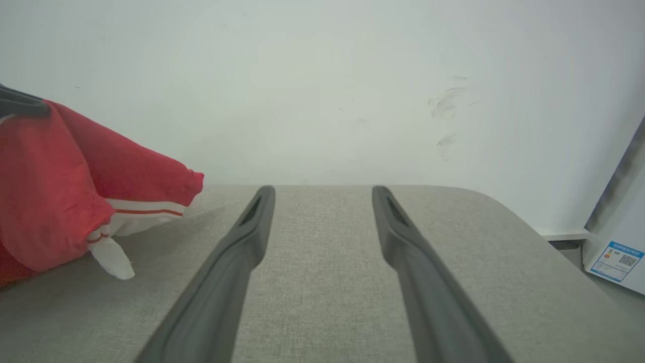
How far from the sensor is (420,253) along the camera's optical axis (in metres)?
0.073

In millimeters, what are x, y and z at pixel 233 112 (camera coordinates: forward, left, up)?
(563, 206, 153)

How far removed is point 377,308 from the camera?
0.219 metres

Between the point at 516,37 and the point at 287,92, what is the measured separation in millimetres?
511

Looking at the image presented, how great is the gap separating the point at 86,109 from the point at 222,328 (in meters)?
0.755

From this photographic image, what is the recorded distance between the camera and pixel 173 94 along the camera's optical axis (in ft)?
1.782

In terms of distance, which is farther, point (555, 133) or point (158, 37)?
point (555, 133)

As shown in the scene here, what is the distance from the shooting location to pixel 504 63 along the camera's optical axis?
1.739 ft

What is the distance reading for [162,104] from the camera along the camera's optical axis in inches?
21.72

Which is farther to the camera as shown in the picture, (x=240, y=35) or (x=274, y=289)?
(x=240, y=35)

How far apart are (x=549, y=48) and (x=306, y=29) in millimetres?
540

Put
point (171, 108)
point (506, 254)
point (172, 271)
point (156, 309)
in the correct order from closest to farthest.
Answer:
point (156, 309)
point (172, 271)
point (506, 254)
point (171, 108)

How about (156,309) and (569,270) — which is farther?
(569,270)

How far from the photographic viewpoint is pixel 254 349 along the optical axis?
0.609ft

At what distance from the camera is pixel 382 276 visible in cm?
25.1

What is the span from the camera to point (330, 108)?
0.564m

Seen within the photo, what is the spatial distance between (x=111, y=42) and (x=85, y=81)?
118mm

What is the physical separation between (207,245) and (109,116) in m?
0.518

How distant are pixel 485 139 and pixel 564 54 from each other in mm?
245

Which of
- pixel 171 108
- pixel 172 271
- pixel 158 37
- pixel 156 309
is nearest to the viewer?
pixel 156 309

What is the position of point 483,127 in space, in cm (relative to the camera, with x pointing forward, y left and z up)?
(59.0, -39.3, 12.6)

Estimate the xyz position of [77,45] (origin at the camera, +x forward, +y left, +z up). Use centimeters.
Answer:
(49.6, 52.9, 28.8)

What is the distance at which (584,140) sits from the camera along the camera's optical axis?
0.612 m
